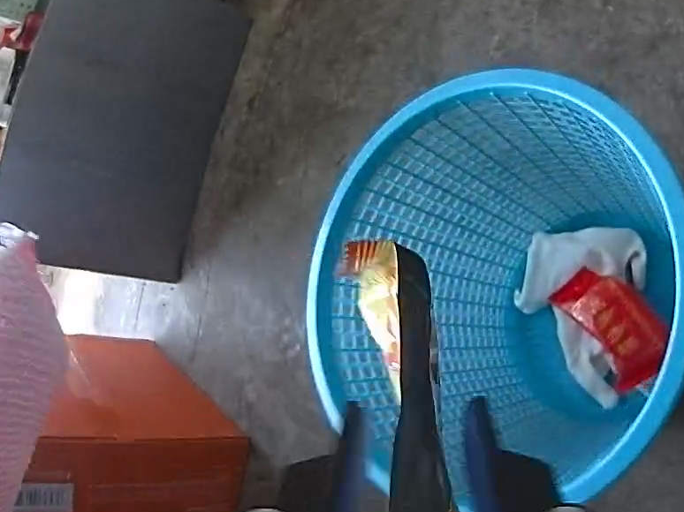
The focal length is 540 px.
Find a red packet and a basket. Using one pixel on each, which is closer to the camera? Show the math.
Red packet: pixel (611, 325), depth ≈ 39.3 cm
Basket: pixel (581, 95), depth ≈ 25.4 cm
Depths: 25.4 < 39.3
Closer: basket
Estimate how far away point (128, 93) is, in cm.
80.4
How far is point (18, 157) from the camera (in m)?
0.693
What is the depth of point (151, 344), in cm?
99.9
